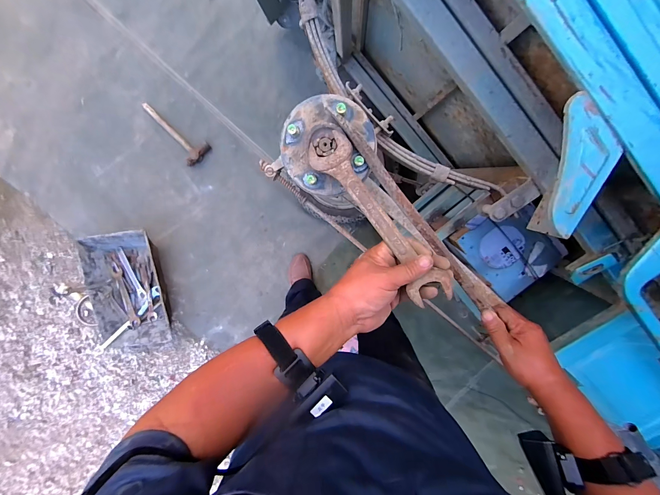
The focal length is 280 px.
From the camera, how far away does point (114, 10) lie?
1.070 metres

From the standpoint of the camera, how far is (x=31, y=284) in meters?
1.270

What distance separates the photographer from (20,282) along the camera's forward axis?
126.6cm

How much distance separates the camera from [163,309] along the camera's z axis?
1.196 meters

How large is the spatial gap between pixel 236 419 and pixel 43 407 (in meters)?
1.801

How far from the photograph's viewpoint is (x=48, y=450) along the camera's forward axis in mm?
1429

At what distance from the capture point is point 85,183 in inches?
45.72

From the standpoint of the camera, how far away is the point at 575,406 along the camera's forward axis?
0.336 meters

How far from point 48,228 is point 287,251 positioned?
1.040 metres

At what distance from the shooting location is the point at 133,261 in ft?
4.067

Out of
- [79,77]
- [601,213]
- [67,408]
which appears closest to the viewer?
[601,213]

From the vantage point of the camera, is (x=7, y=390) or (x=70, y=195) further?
(x=7, y=390)

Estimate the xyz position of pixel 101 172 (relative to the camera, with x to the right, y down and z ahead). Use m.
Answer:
(-0.943, -0.310, 1.166)

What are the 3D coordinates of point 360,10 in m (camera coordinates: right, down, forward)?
(0.080, -0.620, 0.741)

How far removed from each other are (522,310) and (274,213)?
0.950m

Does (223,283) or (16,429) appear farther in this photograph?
(16,429)

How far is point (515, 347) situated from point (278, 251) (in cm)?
97.2

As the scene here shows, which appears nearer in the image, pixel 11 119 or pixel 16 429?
pixel 11 119

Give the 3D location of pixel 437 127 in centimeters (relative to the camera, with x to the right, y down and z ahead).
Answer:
(35.3, -39.4, 92.9)

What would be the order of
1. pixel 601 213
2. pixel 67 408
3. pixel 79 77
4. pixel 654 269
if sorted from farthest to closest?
1. pixel 67 408
2. pixel 79 77
3. pixel 601 213
4. pixel 654 269

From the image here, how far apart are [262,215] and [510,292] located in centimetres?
93.7

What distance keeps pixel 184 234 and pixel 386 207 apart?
1.019 m

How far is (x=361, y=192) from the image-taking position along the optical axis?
36.3 centimetres
